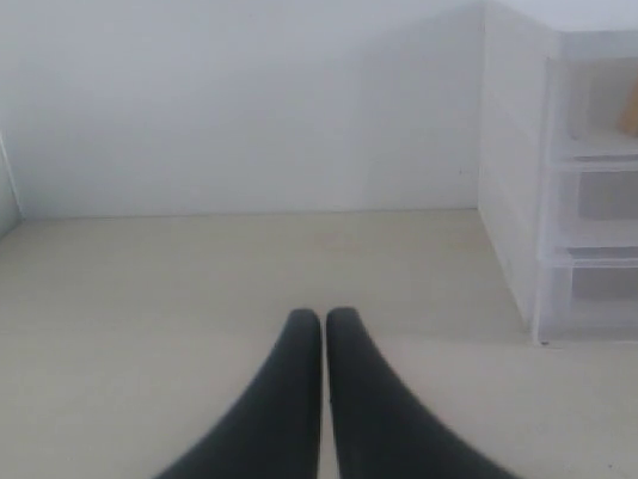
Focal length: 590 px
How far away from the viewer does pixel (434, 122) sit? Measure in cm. About 65 cm
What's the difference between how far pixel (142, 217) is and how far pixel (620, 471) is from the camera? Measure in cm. About 36 cm
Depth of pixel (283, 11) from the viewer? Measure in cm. About 60 cm
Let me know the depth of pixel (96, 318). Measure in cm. About 53 cm
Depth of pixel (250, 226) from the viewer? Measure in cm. About 68 cm
